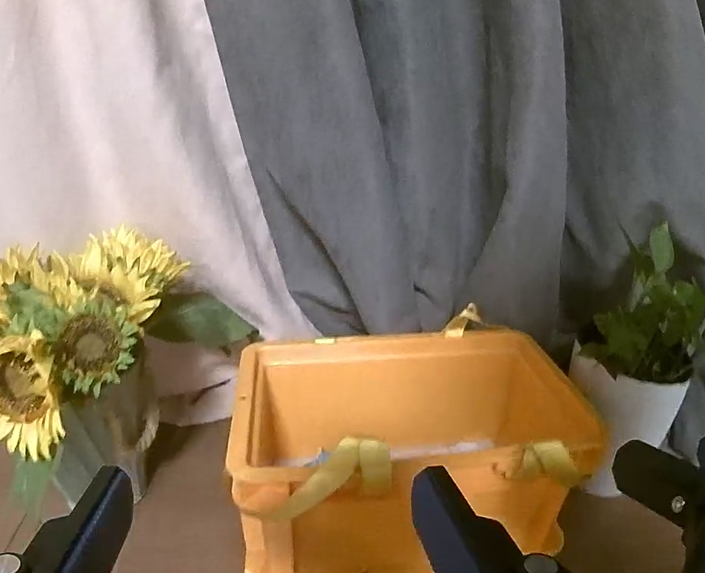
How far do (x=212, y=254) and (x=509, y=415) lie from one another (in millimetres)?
351

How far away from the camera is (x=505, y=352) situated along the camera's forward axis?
1.531 feet

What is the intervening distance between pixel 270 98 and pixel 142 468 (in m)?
0.392

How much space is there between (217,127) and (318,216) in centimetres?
14.9

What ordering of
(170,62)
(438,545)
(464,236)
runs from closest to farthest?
(438,545), (170,62), (464,236)

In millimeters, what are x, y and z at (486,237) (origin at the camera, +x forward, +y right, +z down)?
(497, 146, -55)

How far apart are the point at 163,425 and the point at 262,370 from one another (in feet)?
0.690

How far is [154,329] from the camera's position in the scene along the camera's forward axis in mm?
452

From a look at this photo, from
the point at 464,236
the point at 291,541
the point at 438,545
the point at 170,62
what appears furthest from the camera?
the point at 464,236

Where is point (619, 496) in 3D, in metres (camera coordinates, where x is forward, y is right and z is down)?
(0.428, 0.313, 0.216)

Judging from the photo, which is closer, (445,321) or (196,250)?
(196,250)

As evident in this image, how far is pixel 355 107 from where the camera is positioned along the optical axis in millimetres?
405

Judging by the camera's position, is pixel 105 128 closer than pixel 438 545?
No

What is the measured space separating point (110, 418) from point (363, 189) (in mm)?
305

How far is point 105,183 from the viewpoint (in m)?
0.430

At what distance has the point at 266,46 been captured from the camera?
40.3 cm

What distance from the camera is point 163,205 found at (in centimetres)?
43.1

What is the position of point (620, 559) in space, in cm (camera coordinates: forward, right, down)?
(34.6, 27.7, 24.6)

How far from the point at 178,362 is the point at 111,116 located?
28.7 centimetres

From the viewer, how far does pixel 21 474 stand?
0.263 metres

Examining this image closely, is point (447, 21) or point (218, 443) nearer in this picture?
point (447, 21)

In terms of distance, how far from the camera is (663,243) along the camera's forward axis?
1.356ft

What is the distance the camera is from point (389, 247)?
476 millimetres
